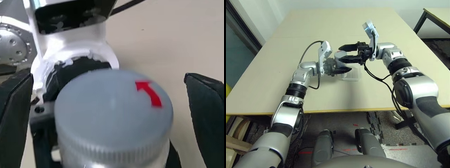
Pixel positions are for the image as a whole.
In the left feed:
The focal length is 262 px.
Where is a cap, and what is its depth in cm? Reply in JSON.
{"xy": [112, 104], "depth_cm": 10.7}
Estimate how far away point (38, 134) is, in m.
0.148
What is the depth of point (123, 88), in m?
0.113
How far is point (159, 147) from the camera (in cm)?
9.5
